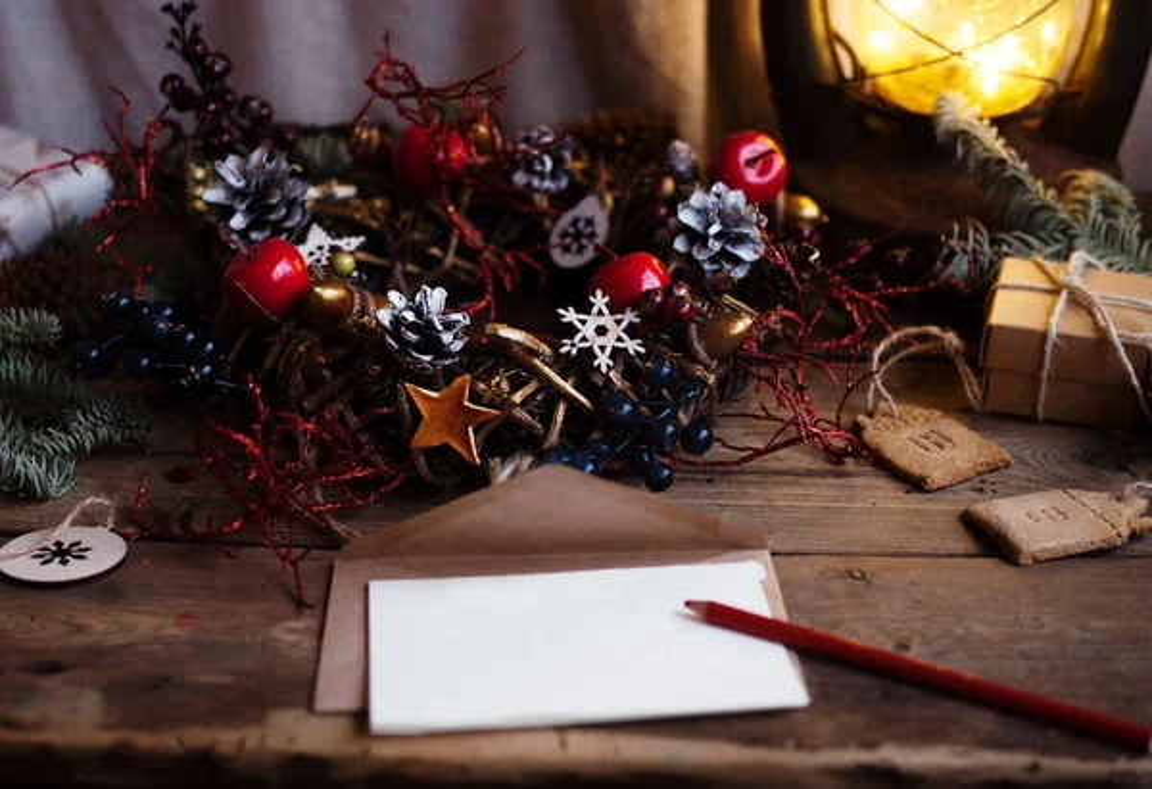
In this image, the depth of the frosted pine cone seen at 258,198 is roughly 29 inches.
In the comparison between the kraft paper envelope and the pine cone seen at 623,137, the closer to the camera is the kraft paper envelope.
Setting the pine cone seen at 623,137 against the kraft paper envelope, the bigger one is the kraft paper envelope.
The z-distance from the camera to the gift tag seen at 930,446 is 28 inches.
Of the gift tag seen at 930,446 and the red pencil, the object with the longer maximum extent is the red pencil.
